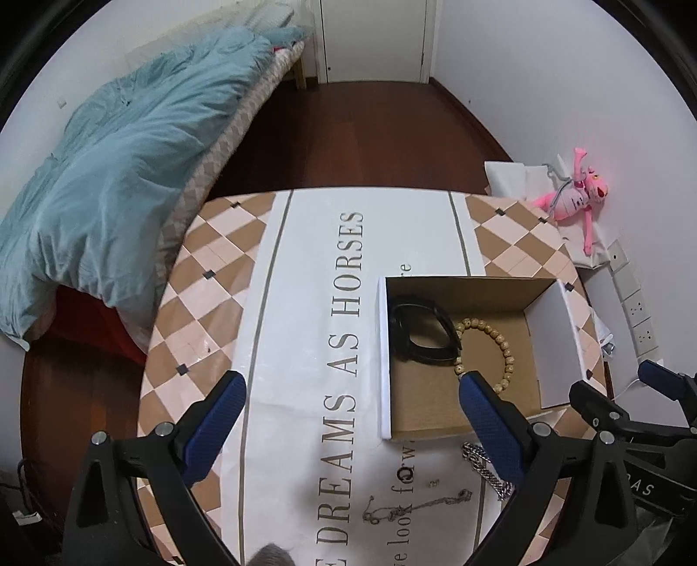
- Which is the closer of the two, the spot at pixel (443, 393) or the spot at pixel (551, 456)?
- The spot at pixel (551, 456)
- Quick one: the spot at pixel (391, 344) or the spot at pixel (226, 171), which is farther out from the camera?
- The spot at pixel (226, 171)
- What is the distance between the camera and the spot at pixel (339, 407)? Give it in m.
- 0.228 m
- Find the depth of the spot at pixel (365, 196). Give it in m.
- 0.351 m
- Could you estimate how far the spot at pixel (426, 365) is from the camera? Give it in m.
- 0.242 m
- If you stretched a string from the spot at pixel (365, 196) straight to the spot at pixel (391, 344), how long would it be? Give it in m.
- 0.218 m
